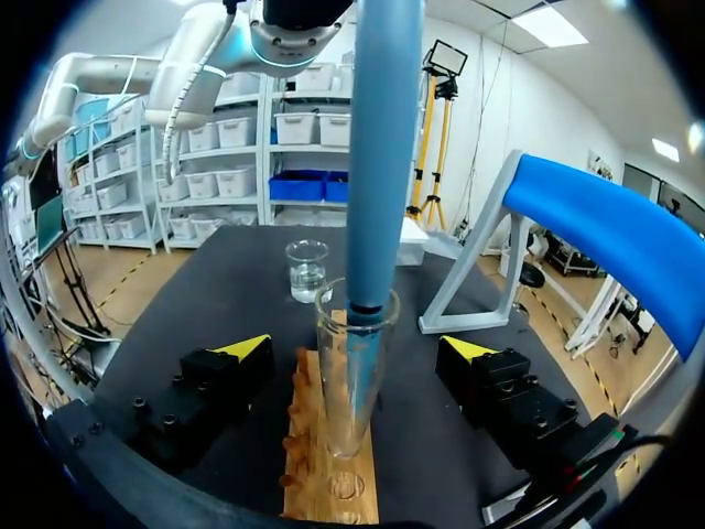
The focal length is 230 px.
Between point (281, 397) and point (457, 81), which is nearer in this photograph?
point (281, 397)

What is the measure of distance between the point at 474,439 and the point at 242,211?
223.0 centimetres

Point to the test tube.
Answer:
(355,380)

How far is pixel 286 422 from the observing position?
0.186 metres

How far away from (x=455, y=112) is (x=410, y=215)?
4.315 ft

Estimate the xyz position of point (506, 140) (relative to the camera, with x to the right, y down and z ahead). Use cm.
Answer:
(171.4, -134.6, 202.7)

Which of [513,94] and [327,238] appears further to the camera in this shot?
[513,94]

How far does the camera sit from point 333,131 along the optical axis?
142.6 cm

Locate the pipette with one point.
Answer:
(380,144)

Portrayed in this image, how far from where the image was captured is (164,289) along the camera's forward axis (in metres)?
0.332

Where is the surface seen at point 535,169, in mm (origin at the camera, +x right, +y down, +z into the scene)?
(188, -93, 178)

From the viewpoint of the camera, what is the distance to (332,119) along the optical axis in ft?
4.481

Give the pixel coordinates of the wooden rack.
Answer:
(327,468)

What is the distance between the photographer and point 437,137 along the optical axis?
1974mm

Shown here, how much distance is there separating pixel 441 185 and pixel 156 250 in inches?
125.10

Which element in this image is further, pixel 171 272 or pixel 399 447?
pixel 171 272

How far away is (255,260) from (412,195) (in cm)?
145.8

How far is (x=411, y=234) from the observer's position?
47.6 cm

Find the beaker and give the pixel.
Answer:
(308, 268)

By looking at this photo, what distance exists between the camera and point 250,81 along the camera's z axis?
132.2 cm

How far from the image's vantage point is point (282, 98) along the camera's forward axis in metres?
1.352
